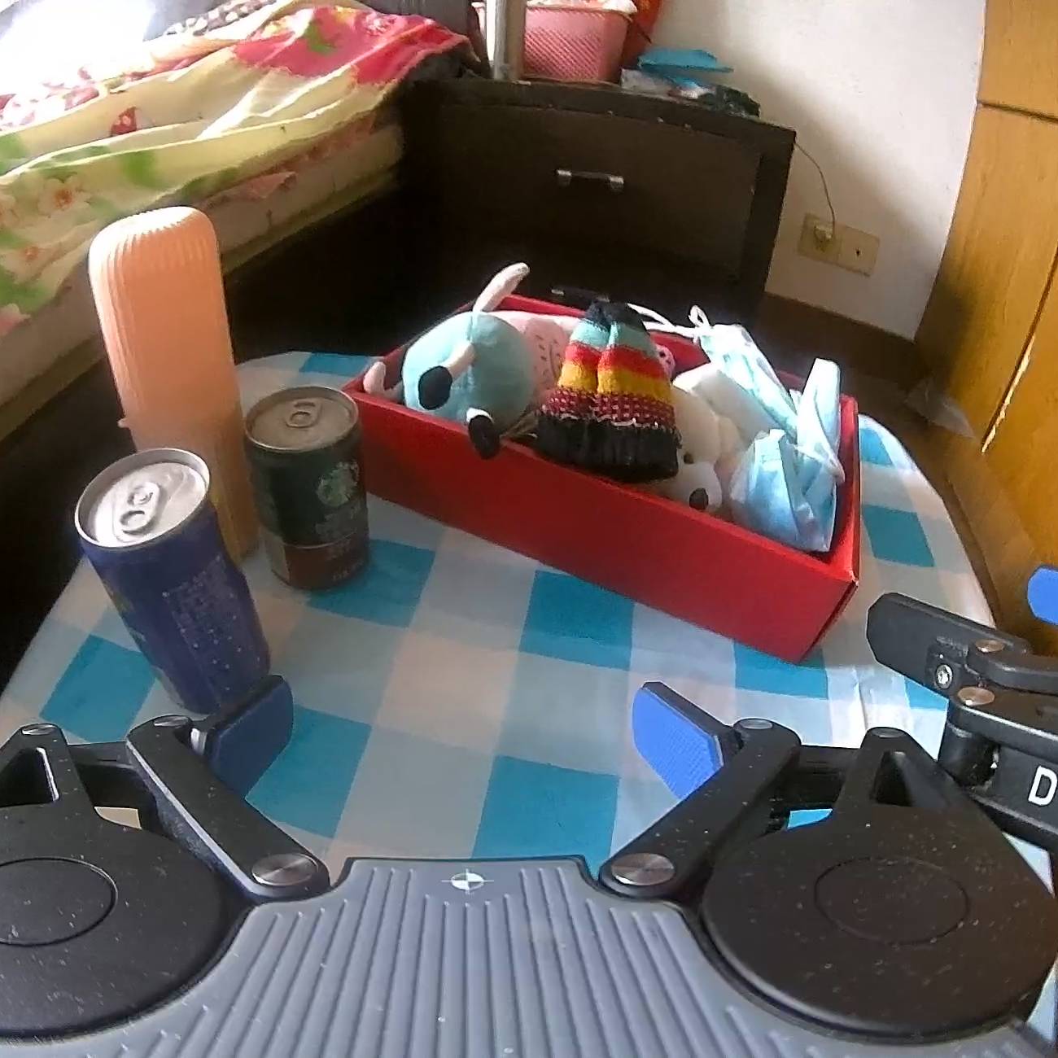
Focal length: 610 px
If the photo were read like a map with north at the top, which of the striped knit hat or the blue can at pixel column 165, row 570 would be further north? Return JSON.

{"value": "the striped knit hat"}

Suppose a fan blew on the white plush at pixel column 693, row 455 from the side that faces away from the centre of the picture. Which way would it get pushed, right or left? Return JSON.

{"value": "left"}

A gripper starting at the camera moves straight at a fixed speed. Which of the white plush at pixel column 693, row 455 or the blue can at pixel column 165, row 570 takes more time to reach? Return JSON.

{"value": "the white plush"}

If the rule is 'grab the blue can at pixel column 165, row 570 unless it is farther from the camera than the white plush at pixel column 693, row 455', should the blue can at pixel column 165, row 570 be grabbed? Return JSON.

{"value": "yes"}

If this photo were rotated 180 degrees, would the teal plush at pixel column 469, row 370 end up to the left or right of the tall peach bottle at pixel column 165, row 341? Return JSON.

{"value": "left"}

